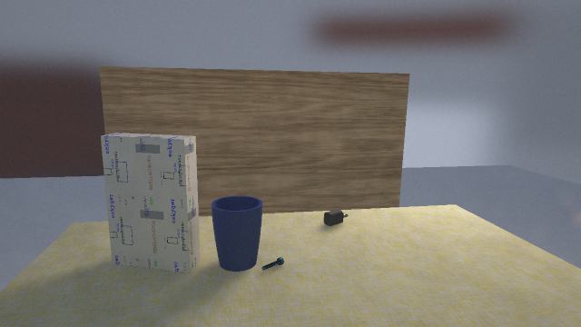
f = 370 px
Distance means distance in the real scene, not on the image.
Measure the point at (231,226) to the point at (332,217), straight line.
259mm
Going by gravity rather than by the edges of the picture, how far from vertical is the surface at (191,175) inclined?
0 degrees
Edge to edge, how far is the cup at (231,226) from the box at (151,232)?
21mm
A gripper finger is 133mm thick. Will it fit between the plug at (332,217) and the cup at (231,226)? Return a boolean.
True
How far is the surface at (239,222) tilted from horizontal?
87 degrees
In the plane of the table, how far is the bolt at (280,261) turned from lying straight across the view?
44 degrees
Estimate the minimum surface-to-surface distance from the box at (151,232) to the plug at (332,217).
266mm
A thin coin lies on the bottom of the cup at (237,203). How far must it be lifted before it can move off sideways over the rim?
91mm
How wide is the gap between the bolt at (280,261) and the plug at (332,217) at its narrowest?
179mm
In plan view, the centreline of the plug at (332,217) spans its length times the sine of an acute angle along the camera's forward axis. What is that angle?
39 degrees
